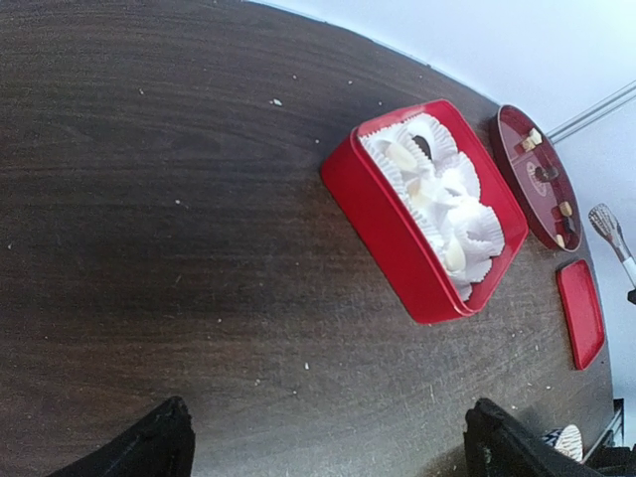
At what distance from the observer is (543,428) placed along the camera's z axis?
352 millimetres

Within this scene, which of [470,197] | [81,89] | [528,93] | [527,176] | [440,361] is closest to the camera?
[81,89]

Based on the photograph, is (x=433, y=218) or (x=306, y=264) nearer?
(x=306, y=264)

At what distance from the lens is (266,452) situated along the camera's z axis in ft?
0.657

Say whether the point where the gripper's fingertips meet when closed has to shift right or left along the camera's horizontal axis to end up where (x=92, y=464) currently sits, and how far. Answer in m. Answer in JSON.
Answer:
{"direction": "left", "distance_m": 0.053}

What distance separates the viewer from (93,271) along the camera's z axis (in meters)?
0.183

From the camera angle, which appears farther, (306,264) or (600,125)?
(600,125)

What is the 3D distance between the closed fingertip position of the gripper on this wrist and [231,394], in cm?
13.6

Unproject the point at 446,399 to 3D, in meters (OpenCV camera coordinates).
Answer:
(0.116, 0.145, 0.286)

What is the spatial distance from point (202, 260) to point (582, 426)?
25.46 inches

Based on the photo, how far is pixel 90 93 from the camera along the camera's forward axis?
0.211 metres

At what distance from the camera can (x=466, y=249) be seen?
1.084 ft

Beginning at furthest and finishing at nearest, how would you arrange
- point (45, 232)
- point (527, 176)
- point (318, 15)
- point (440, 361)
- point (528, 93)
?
point (528, 93) → point (527, 176) → point (318, 15) → point (440, 361) → point (45, 232)

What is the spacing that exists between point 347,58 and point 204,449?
0.432 meters

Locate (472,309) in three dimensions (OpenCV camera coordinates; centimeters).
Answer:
(12.6, 5.2, 26.7)

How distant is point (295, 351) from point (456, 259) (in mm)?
187

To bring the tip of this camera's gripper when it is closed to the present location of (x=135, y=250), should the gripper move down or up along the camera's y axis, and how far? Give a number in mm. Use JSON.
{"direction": "up", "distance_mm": 51}

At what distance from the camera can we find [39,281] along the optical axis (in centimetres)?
16.2

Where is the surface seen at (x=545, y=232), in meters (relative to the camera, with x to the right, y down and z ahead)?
(0.342, -0.026, 0.449)

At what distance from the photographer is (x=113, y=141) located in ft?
0.697

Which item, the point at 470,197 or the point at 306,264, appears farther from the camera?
the point at 470,197

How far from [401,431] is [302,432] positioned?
0.093 m

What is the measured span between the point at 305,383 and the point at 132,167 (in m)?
0.204

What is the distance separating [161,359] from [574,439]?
0.464 meters

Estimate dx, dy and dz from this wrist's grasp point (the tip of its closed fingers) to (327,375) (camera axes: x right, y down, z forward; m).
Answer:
(0.000, 0.042, 0.147)

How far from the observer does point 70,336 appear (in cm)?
16.4

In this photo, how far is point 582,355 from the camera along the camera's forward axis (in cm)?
46.3
